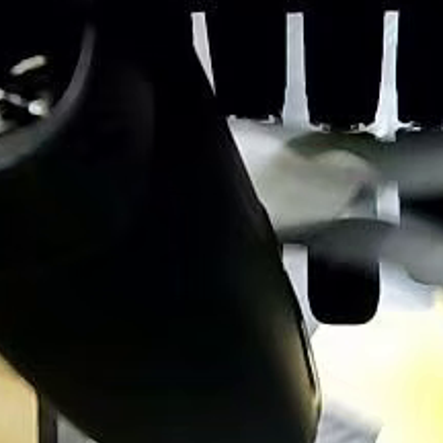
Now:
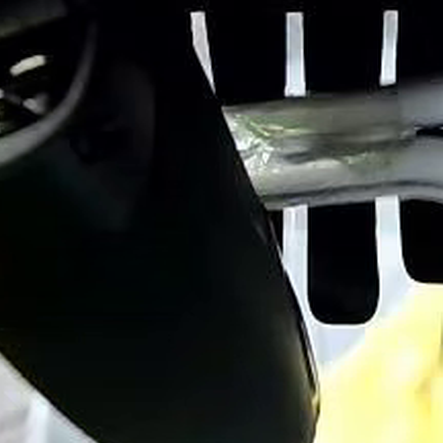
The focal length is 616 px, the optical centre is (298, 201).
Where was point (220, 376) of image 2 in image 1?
on the gripper
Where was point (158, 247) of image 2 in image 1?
on the gripper
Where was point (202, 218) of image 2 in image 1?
on the gripper
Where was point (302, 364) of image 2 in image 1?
on the gripper
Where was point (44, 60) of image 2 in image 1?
on the gripper
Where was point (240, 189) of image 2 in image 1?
on the gripper
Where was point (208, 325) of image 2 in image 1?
on the gripper
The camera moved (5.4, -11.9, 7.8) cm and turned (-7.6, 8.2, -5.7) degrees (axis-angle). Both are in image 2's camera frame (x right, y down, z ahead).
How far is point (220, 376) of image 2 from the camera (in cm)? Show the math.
In image 1: it moves with the camera, so can't triangulate
Depth by eye ≈ 7.9 cm
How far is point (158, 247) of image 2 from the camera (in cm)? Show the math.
In image 1: it moves with the camera, so can't triangulate
Depth by eye ≈ 6.4 cm
